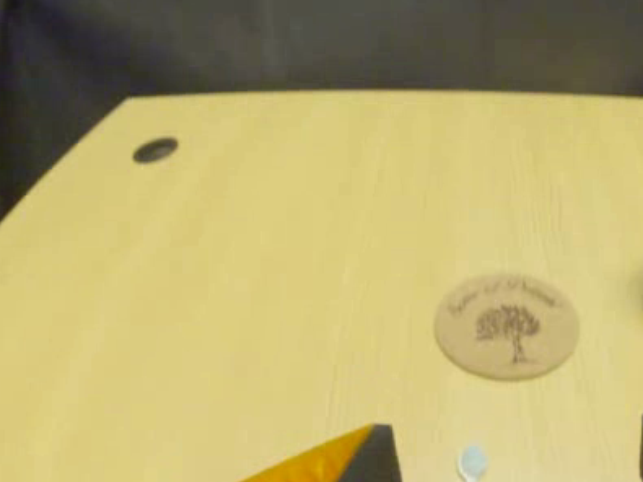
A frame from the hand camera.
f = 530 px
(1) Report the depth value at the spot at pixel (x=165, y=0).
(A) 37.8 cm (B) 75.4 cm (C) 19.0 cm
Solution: (B) 75.4 cm
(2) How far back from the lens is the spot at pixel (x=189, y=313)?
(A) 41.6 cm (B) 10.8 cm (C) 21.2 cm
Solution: (A) 41.6 cm
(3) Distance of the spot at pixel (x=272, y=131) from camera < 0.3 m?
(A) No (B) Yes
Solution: (A) No
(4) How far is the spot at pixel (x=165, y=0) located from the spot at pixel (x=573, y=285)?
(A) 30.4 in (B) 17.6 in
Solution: (A) 30.4 in
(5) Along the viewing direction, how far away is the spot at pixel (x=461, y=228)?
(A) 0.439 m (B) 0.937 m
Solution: (A) 0.439 m
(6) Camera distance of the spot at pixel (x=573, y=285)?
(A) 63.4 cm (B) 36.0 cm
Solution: (B) 36.0 cm
